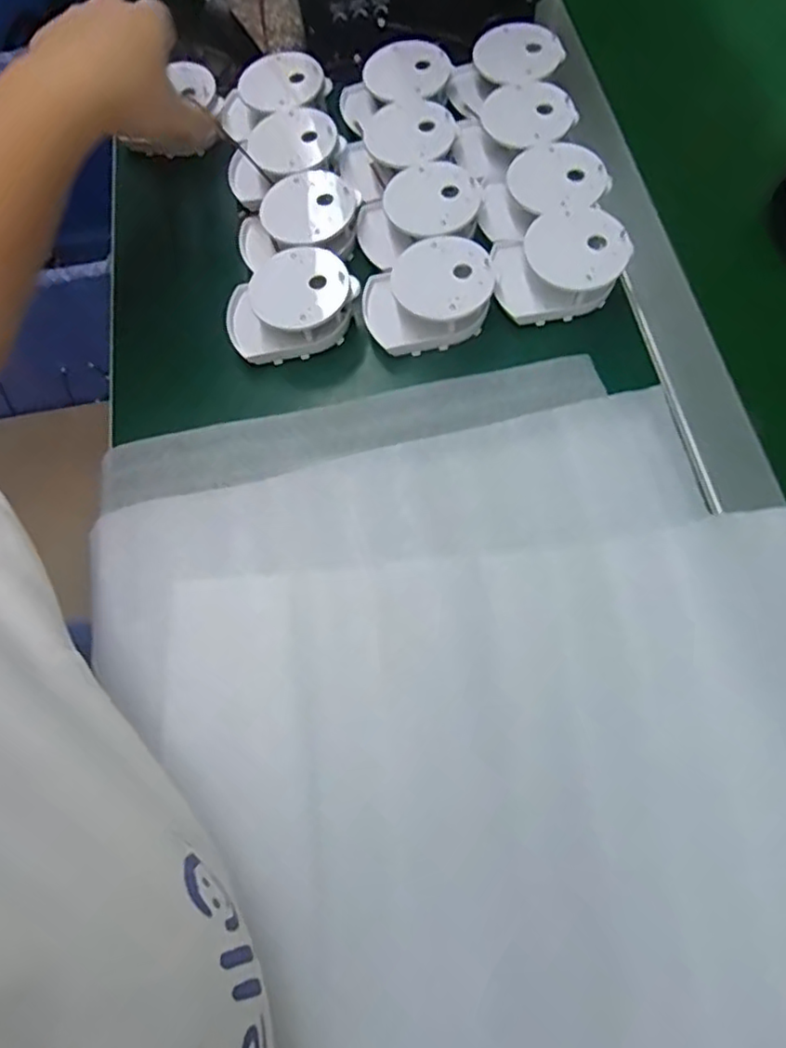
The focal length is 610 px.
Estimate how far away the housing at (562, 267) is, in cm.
39.5
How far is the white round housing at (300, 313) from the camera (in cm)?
39.8
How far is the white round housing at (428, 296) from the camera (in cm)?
39.4
